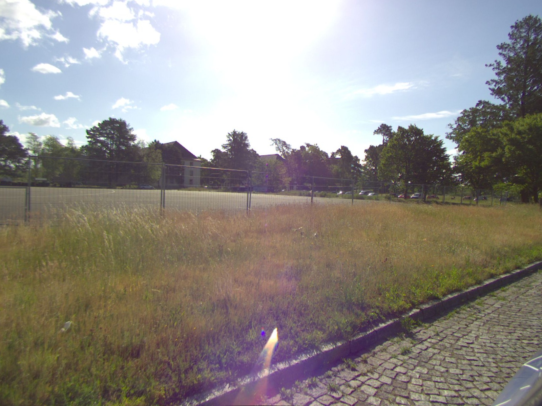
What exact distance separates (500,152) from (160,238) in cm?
4397

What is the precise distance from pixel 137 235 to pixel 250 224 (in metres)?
4.05

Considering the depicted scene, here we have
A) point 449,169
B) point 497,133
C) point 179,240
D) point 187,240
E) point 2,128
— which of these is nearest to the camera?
point 179,240

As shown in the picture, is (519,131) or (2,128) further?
(2,128)

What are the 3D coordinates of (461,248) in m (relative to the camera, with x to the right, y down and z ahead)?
(4.26, 0.98, 7.61)

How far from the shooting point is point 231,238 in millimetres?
6995

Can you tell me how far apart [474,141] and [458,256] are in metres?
46.4

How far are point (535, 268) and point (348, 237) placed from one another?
421 cm

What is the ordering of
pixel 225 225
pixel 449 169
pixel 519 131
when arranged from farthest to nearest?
pixel 449 169 > pixel 519 131 > pixel 225 225

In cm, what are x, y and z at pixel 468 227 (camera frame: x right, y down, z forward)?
(566, 69, 974)

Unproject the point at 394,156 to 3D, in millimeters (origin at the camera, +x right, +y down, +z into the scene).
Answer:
(18921, -6801, 51805)

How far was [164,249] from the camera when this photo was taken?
5.38 m

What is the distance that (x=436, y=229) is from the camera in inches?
354

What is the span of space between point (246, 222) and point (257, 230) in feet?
5.67

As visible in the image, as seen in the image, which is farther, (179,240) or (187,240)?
(187,240)

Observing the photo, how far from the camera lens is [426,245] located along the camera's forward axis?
7.60 metres

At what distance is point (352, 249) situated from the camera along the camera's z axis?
6.48 metres

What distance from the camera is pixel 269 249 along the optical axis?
21.8 feet

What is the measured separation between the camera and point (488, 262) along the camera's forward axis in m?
6.66

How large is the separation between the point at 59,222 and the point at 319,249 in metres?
4.80

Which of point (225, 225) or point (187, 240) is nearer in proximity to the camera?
point (187, 240)

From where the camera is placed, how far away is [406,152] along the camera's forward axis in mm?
51847

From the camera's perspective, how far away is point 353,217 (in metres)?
10.2
